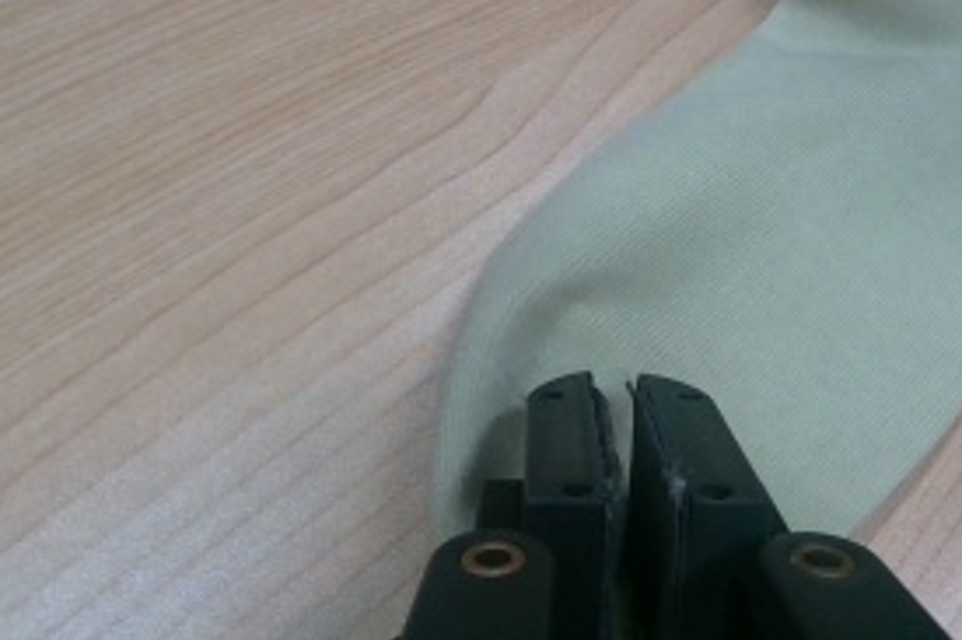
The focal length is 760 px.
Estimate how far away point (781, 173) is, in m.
0.122
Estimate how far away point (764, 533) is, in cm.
7.4
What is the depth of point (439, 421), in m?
0.107
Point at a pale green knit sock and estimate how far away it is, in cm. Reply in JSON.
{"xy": [806, 250], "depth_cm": 11.6}
